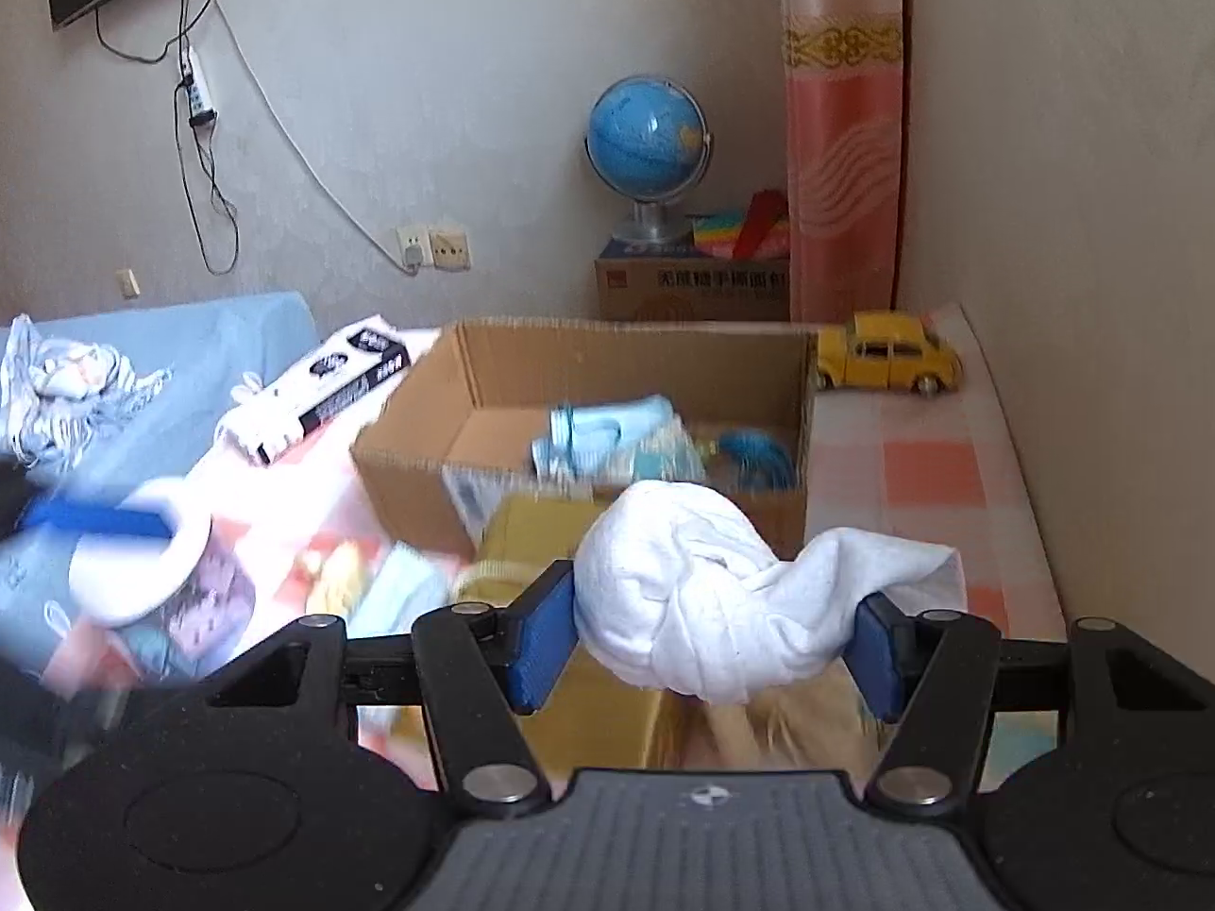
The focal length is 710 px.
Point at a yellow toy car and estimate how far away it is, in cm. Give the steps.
Location: (883, 346)
Opposite edges: (888, 388), (892, 312)
Size in the image = sqrt((892 - 888)**2 + (388 - 312)**2) = 76 px
True size ~ 5.1 cm
Depth = focal length * true size / size in the image = 710 * 5.1 / 76 = 47.6 cm
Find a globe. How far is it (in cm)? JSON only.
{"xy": [647, 129], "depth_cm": 104.3}
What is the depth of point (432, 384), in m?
0.401
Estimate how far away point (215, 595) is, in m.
0.294
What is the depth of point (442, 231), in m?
1.390
